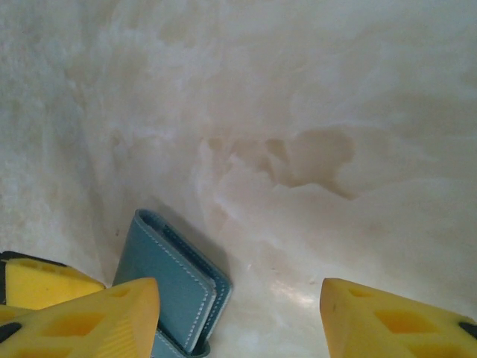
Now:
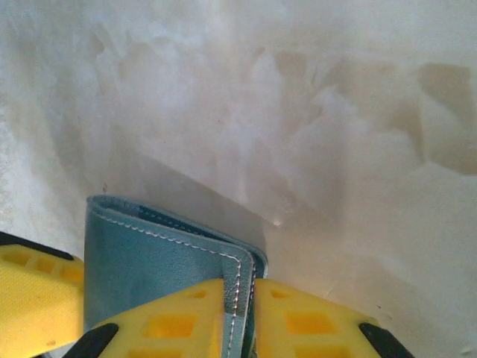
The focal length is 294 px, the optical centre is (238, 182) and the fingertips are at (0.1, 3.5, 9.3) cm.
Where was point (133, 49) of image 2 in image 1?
[136, 142]
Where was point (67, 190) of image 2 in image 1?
[90, 241]
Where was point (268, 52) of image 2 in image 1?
[205, 139]
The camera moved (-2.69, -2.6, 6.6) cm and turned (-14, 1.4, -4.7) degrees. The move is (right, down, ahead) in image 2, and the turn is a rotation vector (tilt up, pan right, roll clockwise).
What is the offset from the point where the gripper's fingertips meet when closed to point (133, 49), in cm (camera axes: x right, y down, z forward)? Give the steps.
In image 1: (136, 142)
Lens distortion: small
Corrected for the turn = (136, 142) rotated by (14, -1.4, 4.7) degrees = (127, 55)
Shift in x = 127 - 133 = -6 px, too small to triangulate
Depth ≈ 11.6 cm
Right of the camera = (x - centre x) * depth / focal length = (133 - 238) * 11.6 / 294 = -4.1 cm
Down from the camera = (y - centre y) * depth / focal length = (49 - 182) * 11.6 / 294 = -5.2 cm
Offset = (right, down, depth) - fingertips = (-4.1, -5.2, 11.6) - (0.1, 3.5, 9.3) = (-4.2, -8.7, 2.3) cm
Is that point where the fingertips would close? no
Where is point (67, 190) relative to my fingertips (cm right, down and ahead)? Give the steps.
In image 1: (90, 241)
Lens distortion: small
Corrected for the turn = (90, 241) rotated by (14, -1.4, 4.7) degrees = (82, 156)
Shift in y = 156 - 190 = -34 px
Pixels from centre = 156 - 182 = -26 px
Depth = (focal length * move down - pixels from centre * move ahead) / shift = (294 * (-2.6) - (-26) * 6.6) / (-34) = (-764.4 - (-171.6)) / (-34) = -592.8 / (-34) = 17.4 cm
Right of the camera = (x - centre x) * depth / focal length = (67 - 238) * 17.4 / 294 = -10.1 cm
Down from the camera = (y - centre y) * depth / focal length = (190 - 182) * 17.4 / 294 = 0.5 cm
Offset = (right, down, depth) - fingertips = (-10.1, 0.5, 17.4) - (0.1, 3.5, 9.3) = (-10.2, -3.0, 8.1) cm
Is that point where the fingertips would close? no
